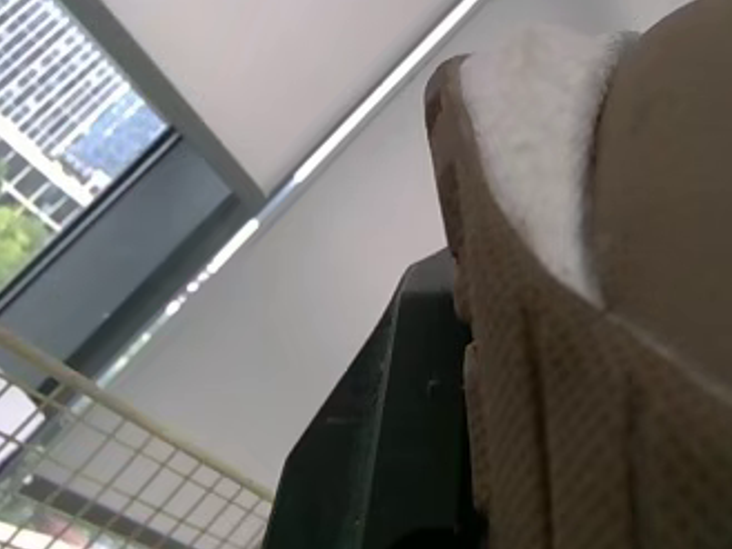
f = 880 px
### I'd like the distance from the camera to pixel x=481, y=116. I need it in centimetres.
7.1 centimetres

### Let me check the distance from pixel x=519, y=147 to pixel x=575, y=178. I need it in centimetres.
0.5 centimetres

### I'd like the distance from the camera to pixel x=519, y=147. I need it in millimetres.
68 millimetres

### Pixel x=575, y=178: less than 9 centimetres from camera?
yep

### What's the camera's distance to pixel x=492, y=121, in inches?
2.8 inches

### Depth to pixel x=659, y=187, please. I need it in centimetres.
6.5 centimetres

